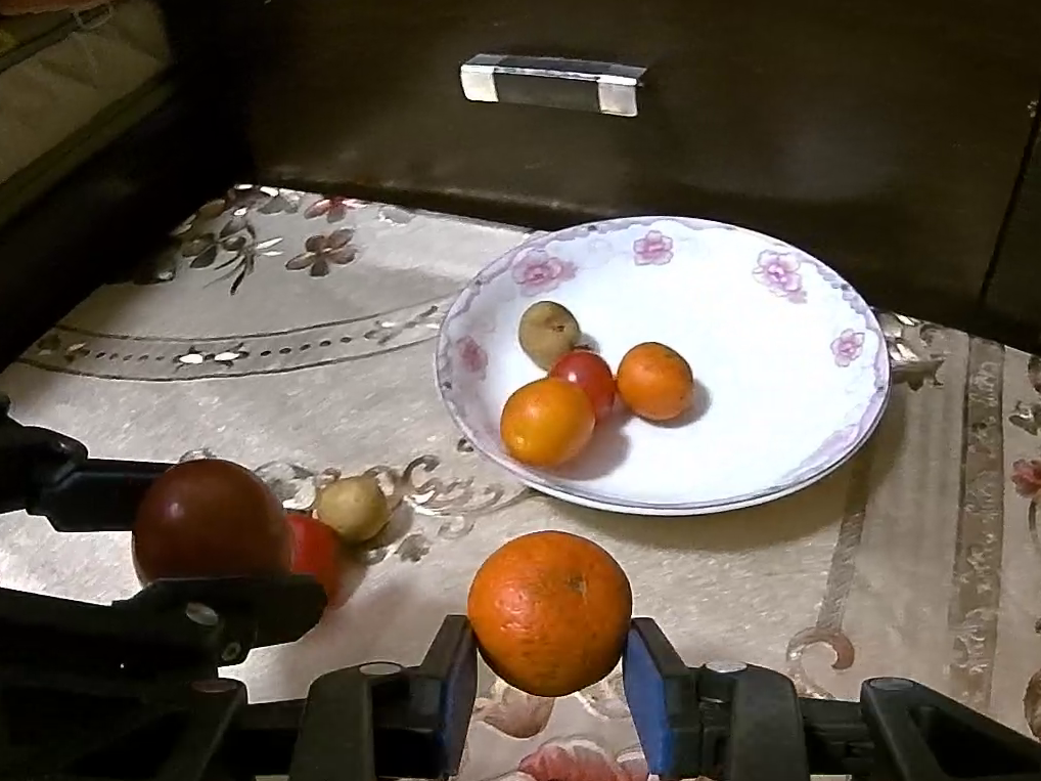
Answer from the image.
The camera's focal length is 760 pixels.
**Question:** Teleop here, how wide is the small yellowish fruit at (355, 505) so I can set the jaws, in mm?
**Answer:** 26 millimeters.

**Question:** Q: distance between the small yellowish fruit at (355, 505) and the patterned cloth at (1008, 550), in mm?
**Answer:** 243 millimeters.

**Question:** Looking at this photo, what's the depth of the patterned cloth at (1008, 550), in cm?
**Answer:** 24.9 centimeters.

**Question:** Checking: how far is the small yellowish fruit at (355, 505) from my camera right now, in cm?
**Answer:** 25.9 centimeters.

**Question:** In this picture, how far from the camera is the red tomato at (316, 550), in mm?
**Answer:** 248 millimeters.

